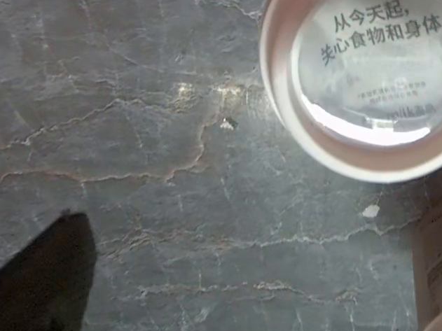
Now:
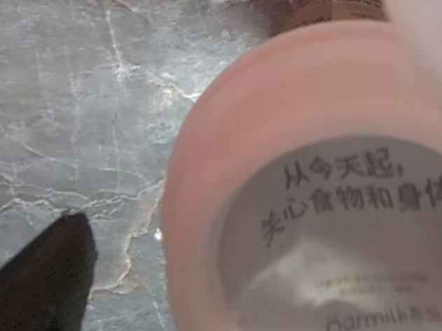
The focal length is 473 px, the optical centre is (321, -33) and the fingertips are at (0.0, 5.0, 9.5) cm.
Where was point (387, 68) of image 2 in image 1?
out of view
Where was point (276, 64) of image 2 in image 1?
out of view
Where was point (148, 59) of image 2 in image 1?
out of view
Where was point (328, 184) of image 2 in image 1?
[361, 28]
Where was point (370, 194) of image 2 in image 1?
[389, 31]
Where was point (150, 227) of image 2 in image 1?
[218, 118]
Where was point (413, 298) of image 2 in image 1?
[417, 99]
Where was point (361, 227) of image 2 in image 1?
[383, 53]
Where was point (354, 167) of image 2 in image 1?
[378, 13]
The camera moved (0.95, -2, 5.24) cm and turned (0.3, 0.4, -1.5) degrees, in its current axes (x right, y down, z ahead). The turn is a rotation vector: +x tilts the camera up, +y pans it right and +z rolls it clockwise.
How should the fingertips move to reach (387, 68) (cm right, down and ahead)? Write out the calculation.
Same point in image 1: out of view, so can't triangulate
Depth by eye ≈ 7.6 cm
Right of the camera = (x − centre x) × depth / focal length = (387 − 321) × 7.6 / 473 = 1.1 cm
Down from the camera = (y − centre y) × depth / focal length = (68 − (-33)) × 7.6 / 473 = 1.6 cm
From the fingertips = (right, down, depth) − fingertips = (1.1, 1.6, 7.6) − (0.0, 5.0, 9.5) = (1.1, -3.4, -1.9) cm
Between the fingers? no
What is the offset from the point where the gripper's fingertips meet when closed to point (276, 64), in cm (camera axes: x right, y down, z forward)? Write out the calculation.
Same point in image 1: out of view, so can't triangulate
Depth by eye ≈ 7.9 cm
Right of the camera = (x − centre x) × depth / focal length = (276 − 321) × 7.9 / 473 = -0.8 cm
Down from the camera = (y − centre y) × depth / focal length = (64 − (-33)) × 7.9 / 473 = 1.6 cm
From the fingertips = (right, down, depth) − fingertips = (-0.8, 1.6, 7.9) − (0.0, 5.0, 9.5) = (-0.8, -3.4, -1.6) cm
Between the fingers? no
